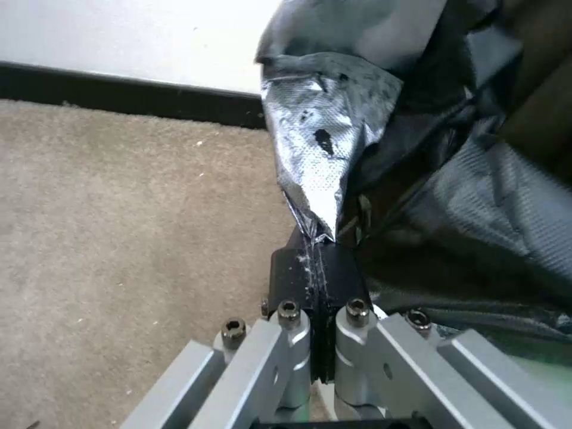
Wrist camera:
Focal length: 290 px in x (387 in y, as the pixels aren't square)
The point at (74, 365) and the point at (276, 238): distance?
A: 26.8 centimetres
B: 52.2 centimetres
A

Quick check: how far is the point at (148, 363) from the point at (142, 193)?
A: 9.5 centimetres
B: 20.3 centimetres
B

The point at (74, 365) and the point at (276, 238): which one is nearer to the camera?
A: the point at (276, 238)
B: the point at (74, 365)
B

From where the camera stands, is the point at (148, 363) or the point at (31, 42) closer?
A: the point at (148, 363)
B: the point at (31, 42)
A

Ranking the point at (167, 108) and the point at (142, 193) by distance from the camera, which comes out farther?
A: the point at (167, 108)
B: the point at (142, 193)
A

